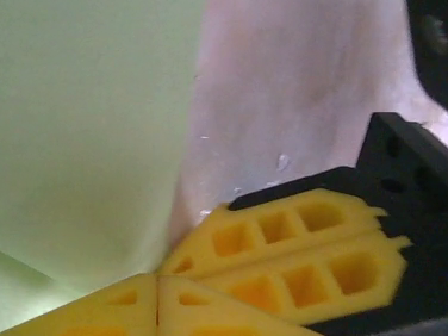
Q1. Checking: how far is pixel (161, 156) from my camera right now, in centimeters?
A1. approximately 11.9 centimeters

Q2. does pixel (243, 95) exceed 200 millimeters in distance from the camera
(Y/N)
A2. N

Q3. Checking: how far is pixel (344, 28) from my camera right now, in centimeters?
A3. approximately 19.7 centimeters

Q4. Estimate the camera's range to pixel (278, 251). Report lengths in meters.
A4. approximately 0.120 meters

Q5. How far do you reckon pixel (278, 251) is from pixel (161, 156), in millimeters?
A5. approximately 37 millimeters

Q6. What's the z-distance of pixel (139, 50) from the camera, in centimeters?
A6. approximately 10.1 centimeters

